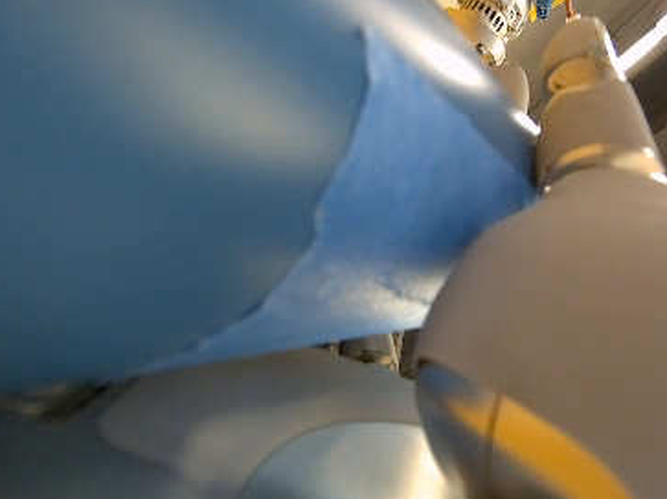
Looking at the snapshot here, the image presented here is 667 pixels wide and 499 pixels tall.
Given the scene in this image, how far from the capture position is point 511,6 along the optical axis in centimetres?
29.9

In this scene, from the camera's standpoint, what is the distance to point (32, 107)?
5.0 cm

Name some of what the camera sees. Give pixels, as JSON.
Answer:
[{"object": "bottle", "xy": [79, 129]}]

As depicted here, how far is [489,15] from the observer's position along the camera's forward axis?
304 millimetres

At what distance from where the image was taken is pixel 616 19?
129.11 inches

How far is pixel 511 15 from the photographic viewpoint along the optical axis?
30.2 centimetres
